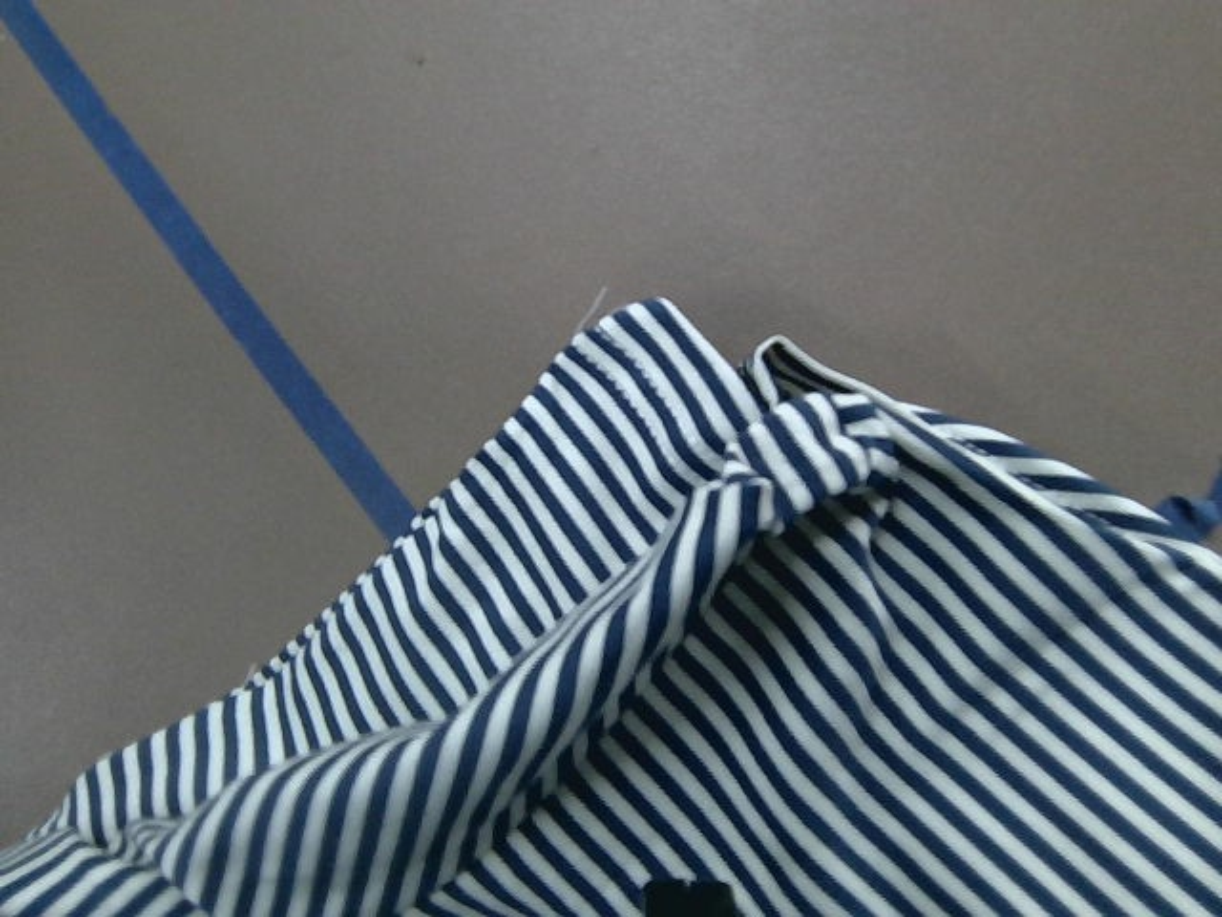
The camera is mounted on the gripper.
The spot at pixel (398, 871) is 35 millimetres above the table.
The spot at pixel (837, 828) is 19 millimetres above the table.
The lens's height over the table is 192 millimetres.
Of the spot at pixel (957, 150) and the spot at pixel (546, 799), the spot at pixel (546, 799) is higher.
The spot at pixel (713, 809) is 18 millimetres above the table.
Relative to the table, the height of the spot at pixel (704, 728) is 19 millimetres.
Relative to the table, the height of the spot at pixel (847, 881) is 19 millimetres.
